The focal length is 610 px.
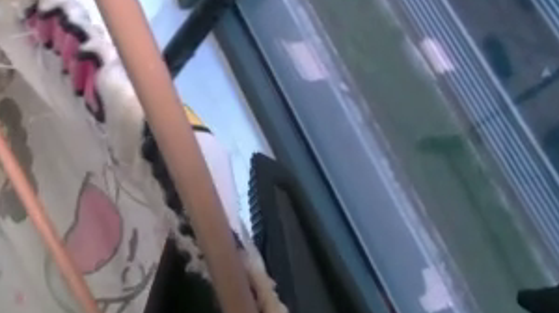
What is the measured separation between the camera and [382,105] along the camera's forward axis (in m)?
1.513

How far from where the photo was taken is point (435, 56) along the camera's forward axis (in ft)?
4.635

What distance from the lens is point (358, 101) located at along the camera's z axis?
1555 millimetres

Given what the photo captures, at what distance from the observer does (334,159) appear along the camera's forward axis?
1.621 m

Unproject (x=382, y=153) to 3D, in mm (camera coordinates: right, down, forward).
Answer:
(246, -5, 1529)

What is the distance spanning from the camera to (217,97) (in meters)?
1.676

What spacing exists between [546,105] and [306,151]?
0.605 metres

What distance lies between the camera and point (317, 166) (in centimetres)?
165.9

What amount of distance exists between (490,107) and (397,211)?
1.089 ft

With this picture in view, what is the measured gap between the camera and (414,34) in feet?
4.711

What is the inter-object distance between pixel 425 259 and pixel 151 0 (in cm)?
100.5

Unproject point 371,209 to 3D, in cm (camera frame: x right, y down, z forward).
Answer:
(22.7, 13.6, 156.8)

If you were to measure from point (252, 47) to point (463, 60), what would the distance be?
0.619 meters

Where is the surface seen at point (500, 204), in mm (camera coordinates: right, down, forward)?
(461, 103, 1357)

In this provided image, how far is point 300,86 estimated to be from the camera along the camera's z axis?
1670mm

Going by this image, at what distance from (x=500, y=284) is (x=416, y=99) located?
0.446 m

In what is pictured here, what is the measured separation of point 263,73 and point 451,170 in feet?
1.959

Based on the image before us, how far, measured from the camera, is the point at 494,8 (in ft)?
4.315
